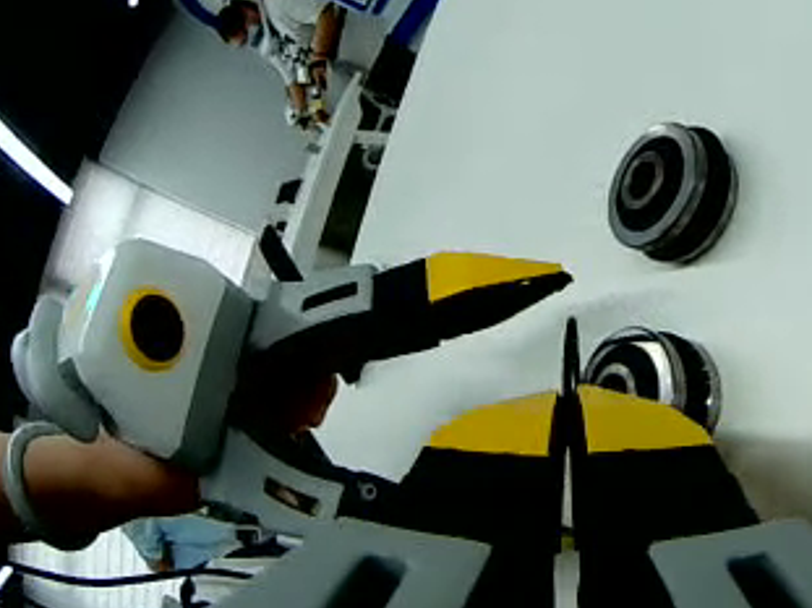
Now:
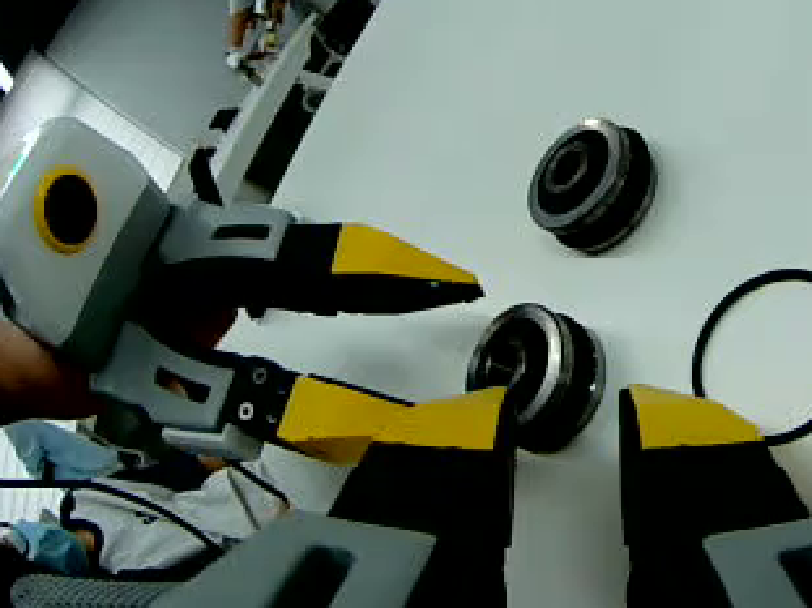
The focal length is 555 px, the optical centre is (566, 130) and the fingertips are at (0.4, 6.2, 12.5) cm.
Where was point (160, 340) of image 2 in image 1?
[266, 449]
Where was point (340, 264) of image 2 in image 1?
[436, 291]
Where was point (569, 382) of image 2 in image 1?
[685, 402]
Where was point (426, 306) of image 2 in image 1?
[522, 307]
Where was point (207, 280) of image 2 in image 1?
[302, 352]
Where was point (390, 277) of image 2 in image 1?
[484, 289]
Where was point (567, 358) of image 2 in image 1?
[678, 378]
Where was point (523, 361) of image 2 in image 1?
[632, 387]
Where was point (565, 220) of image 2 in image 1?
[651, 235]
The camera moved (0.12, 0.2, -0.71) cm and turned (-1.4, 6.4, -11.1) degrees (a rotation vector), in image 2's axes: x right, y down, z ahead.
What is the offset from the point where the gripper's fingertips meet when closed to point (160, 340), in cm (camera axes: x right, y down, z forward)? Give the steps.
In image 1: (266, 449)
Lens distortion: too large to triangulate
Estimated depth ≈ 13.6 cm
Right of the camera ≈ -13.3 cm
Down from the camera ≈ 6.9 cm
Offset = (right, down, depth) - fingertips = (-13.3, 6.9, 13.6) - (0.4, 6.2, 12.5) = (-13.7, 0.7, 1.1) cm
Between the fingers? no
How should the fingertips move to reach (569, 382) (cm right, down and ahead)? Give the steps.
In image 1: (685, 402)
Lens distortion: too large to triangulate
Estimated depth ≈ 13.4 cm
Right of the camera ≈ 0.1 cm
Down from the camera ≈ 6.6 cm
Offset = (right, down, depth) - fingertips = (0.1, 6.6, 13.4) - (0.4, 6.2, 12.5) = (-0.3, 0.4, 0.9) cm
Between the fingers? maybe
